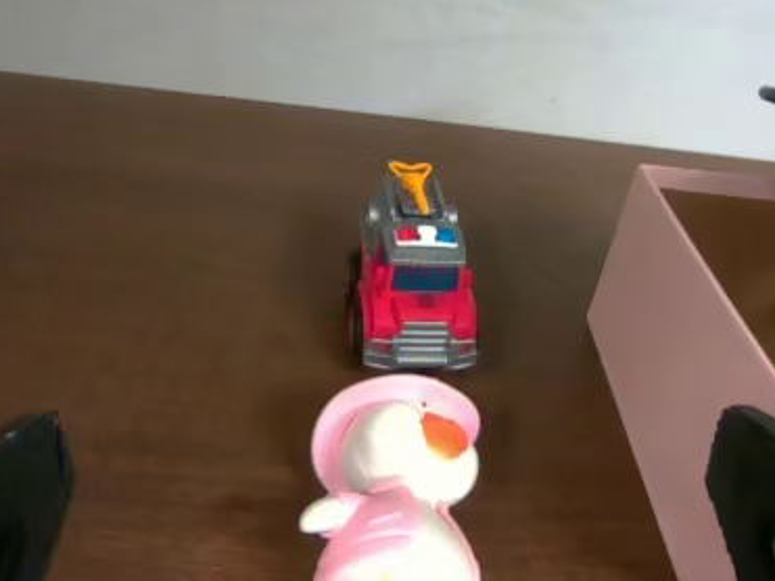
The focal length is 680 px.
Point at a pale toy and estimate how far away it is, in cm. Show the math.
Pixel: (400, 423)
Opposite edges: (320, 477), (475, 477)
Span in the image = 475 - 320 = 155 px
Actual span ≈ 5.8 cm
Distance from the camera = focal length × actual span / span in the image = 680 × 5.8 / 155 = 25.4 cm
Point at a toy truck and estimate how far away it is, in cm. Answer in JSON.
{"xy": [414, 301], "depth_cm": 31.9}
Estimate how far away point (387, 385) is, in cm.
27.1
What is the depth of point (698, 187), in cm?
35.2
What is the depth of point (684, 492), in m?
0.269
